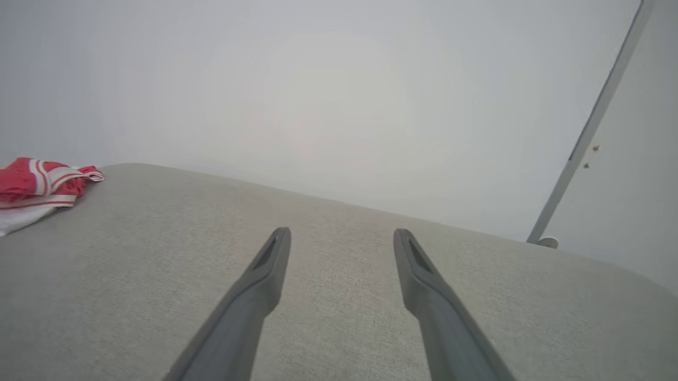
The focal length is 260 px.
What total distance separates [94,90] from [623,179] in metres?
1.307

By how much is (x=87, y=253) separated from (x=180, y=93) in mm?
462

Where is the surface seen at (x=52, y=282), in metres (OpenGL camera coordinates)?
(-0.305, -0.098, -0.265)

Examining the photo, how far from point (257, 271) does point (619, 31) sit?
0.595m

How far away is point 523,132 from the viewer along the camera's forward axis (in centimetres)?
47.0

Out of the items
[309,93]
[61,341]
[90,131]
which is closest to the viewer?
[61,341]

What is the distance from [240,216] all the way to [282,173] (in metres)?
0.287

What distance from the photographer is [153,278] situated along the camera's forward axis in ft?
0.906

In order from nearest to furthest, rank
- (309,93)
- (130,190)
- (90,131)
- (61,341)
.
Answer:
(61,341) < (130,190) < (309,93) < (90,131)

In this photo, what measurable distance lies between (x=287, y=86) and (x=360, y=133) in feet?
0.597

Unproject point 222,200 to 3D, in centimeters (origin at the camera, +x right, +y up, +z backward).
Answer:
(-18.9, -1.7, -42.6)

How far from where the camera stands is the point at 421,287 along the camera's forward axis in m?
0.079

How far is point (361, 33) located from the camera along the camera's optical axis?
468 mm

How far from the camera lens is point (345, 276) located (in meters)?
0.292

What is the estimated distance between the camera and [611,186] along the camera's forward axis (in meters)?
0.530

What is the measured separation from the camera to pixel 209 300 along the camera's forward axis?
25.6 cm

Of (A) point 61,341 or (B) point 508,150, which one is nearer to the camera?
(A) point 61,341

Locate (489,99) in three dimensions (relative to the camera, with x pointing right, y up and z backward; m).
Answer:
(0.268, 0.162, -0.461)

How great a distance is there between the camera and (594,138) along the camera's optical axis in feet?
1.648

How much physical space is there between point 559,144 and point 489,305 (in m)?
0.366

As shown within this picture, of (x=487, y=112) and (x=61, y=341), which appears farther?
(x=487, y=112)

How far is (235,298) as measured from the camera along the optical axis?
75 millimetres
